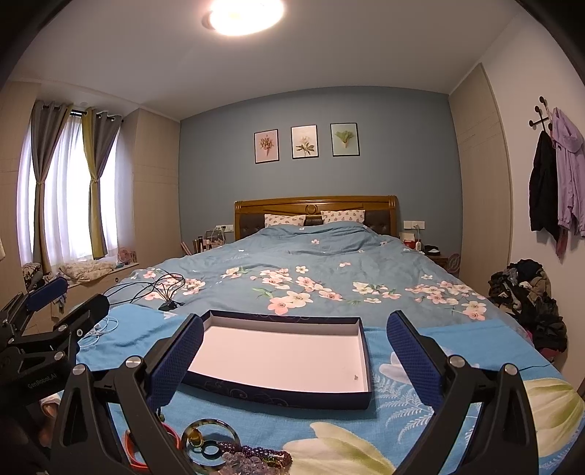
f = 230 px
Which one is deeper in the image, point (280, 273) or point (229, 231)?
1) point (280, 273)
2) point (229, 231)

2

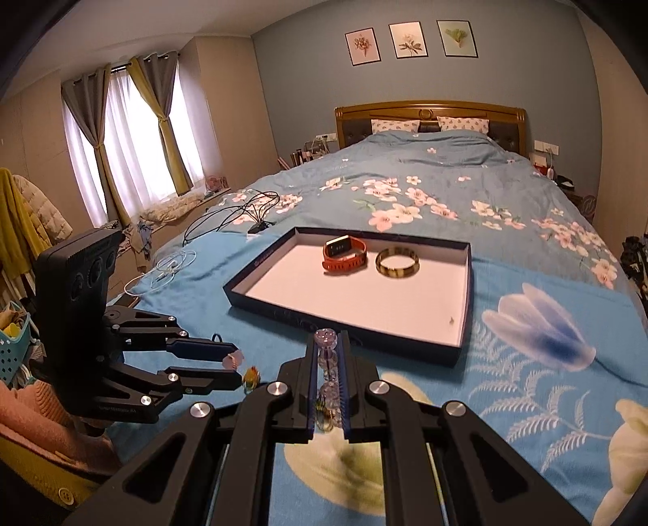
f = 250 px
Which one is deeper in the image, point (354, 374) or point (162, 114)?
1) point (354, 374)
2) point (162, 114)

2

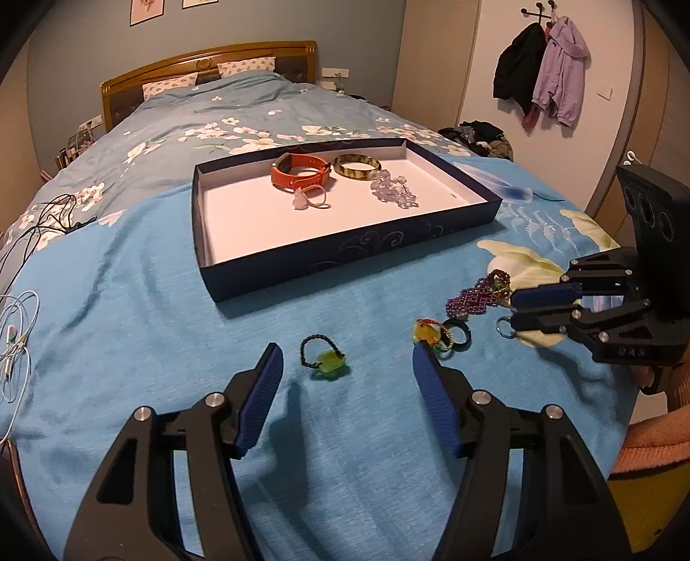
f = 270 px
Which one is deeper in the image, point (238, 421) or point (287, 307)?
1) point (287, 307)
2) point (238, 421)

1

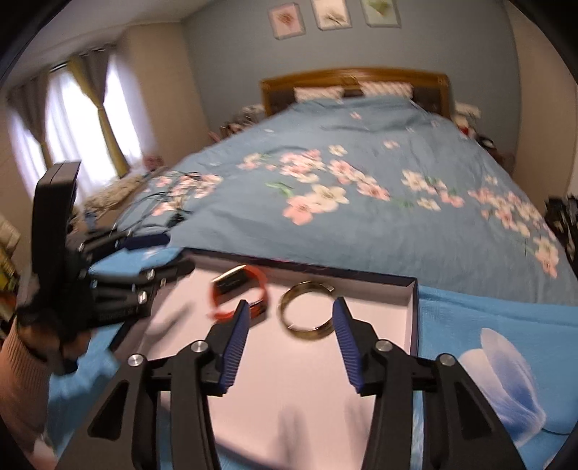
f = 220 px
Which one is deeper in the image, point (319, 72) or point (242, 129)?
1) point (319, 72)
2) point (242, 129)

2

